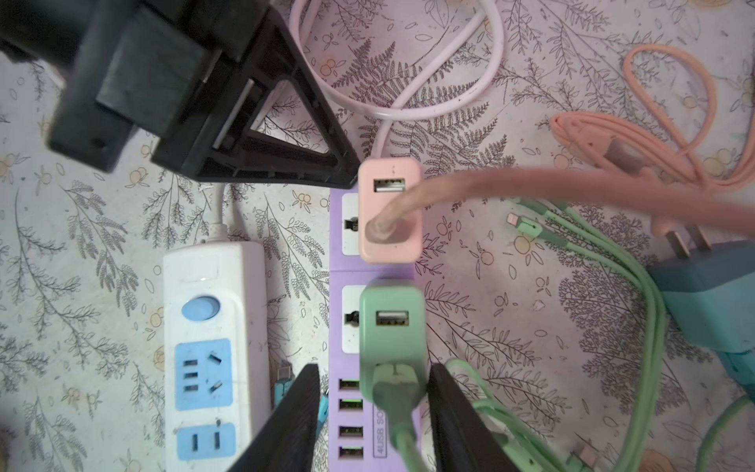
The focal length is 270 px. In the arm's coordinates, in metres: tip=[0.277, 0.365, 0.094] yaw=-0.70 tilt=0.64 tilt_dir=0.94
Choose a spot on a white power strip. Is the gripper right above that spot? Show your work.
White power strip: at (216, 297)
Spot straight below the gripper: (369, 381)
Gap right in the image: about -0.093 m
Gap up in the image: about 0.025 m
Image right, in the arm's axes = (cos(yaw), sin(yaw)) = (cos(-0.70), sin(-0.70)) = (0.765, -0.644)
Image up, in the arm's axes = (-sin(yaw), cos(yaw)) = (0.644, 0.765)
Move = gap right * image right + gap up * image up = -0.093 * (0.765, -0.644) + 0.025 * (0.644, 0.765) = (-0.055, 0.079) m
New position = tip + move = (0.277, 0.365) + (-0.055, 0.079) = (0.222, 0.444) m
Length of the move = sqrt((-0.055)^2 + 0.079^2) = 0.096 m
Lined up (within 0.02 m)? 0.096 >= 0.02, so no
